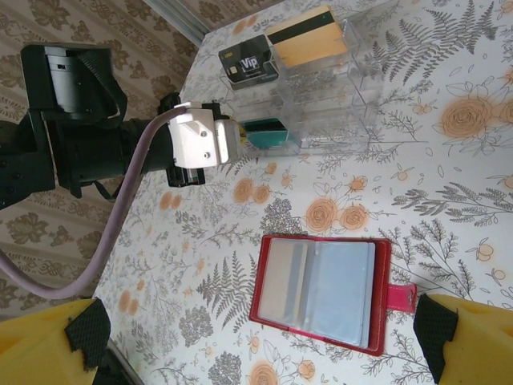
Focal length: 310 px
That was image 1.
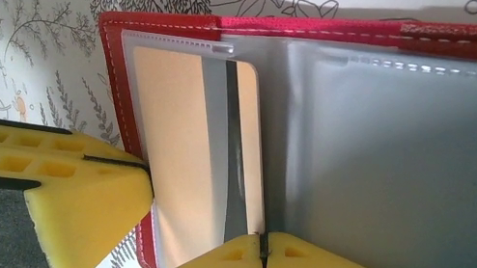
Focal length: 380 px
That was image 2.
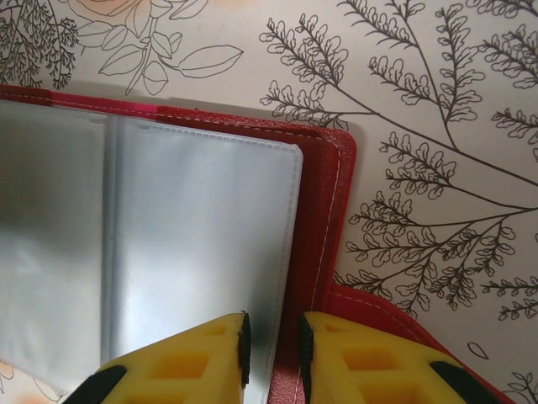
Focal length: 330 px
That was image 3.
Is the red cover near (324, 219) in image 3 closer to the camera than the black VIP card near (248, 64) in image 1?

yes

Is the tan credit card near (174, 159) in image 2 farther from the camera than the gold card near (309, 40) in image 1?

no

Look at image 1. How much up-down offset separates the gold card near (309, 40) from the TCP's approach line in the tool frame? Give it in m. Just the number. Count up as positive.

0.078

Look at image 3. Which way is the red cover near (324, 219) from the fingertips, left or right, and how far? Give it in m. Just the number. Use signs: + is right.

0.013

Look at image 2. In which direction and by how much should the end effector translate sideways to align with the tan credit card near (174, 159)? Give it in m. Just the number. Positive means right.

-0.028

